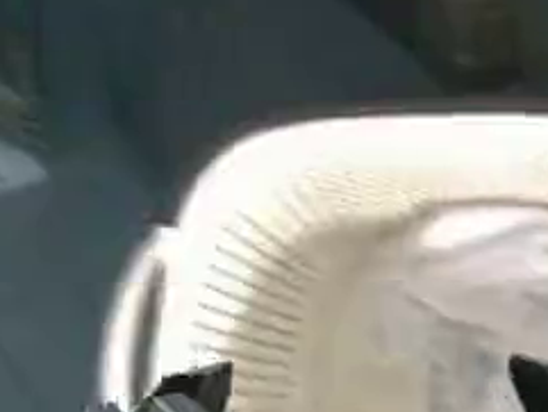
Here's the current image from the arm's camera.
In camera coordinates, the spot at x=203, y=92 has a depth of 27.7 inches.
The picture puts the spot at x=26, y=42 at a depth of 30.1 inches.
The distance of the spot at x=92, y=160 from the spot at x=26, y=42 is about 5.6 inches.
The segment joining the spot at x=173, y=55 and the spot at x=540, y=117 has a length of 17.2 inches.
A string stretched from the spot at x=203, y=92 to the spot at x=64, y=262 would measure 8.0 inches.
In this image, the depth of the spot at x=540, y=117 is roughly 14.3 inches.
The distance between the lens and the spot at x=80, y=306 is 27.4 inches.
